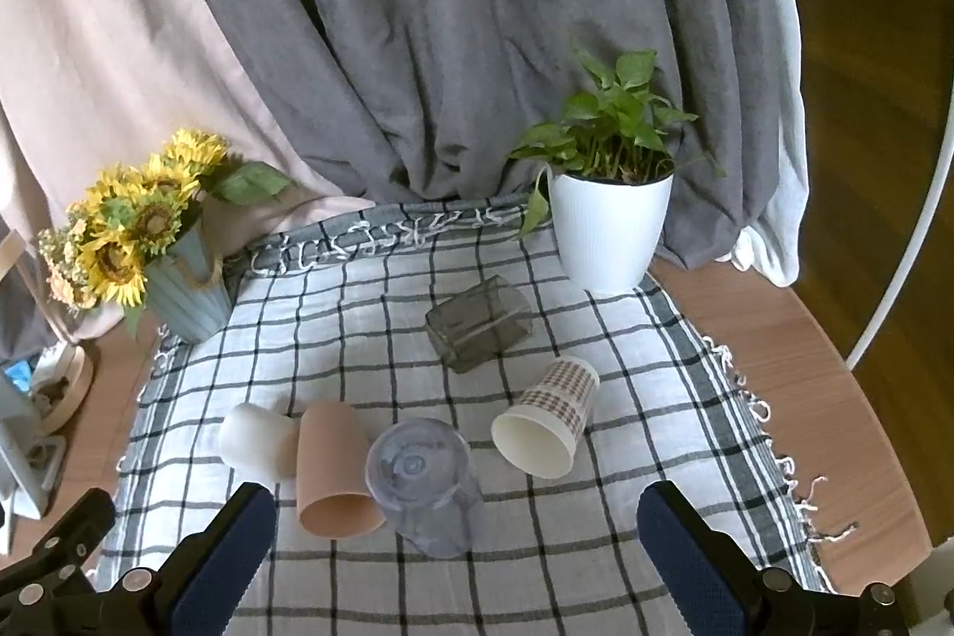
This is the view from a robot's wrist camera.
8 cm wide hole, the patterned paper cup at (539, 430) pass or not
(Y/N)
Y
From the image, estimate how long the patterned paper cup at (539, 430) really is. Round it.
10 cm
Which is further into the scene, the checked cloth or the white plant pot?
the white plant pot
